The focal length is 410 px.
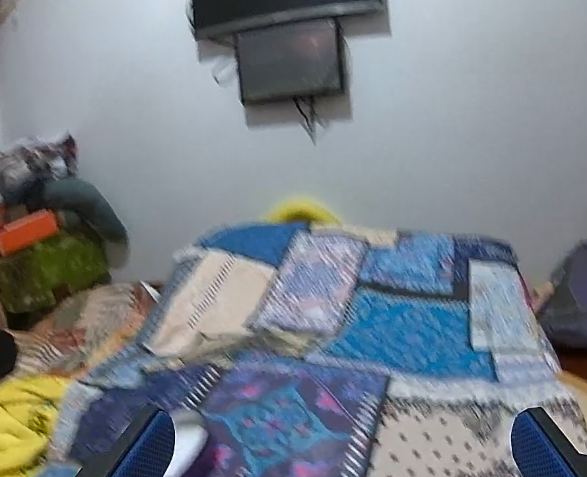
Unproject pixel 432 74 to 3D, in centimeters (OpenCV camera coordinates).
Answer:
(48.7, -62.1, 135.6)

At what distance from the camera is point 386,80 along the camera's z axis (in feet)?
4.608

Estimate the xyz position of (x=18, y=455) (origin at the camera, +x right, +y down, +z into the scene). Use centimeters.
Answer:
(-42.7, 29.8, 44.3)

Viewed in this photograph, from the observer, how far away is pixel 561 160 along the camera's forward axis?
4.317ft

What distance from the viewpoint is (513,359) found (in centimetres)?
52.6

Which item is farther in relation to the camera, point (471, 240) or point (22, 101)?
point (22, 101)

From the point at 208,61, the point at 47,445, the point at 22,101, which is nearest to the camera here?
the point at 47,445

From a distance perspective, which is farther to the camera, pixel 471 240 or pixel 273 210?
pixel 273 210

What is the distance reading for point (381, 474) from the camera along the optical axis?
1.044 feet

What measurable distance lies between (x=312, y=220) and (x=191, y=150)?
591mm

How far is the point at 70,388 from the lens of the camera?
535 mm

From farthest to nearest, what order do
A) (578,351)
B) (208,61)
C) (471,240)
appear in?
(208,61) > (578,351) > (471,240)

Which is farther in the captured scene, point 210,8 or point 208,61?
point 208,61

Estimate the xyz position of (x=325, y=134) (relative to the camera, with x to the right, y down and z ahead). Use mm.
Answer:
(116, -400, 1522)

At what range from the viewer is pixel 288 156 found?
1.581 meters

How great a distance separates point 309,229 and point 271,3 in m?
0.948

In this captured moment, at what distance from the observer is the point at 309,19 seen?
134.3cm

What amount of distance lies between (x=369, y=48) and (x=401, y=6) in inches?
8.31

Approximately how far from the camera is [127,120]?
1681 millimetres

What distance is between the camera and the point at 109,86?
5.420ft

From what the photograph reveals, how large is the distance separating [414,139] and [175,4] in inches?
45.18

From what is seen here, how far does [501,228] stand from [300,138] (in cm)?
86.3

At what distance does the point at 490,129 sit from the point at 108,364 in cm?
142.3
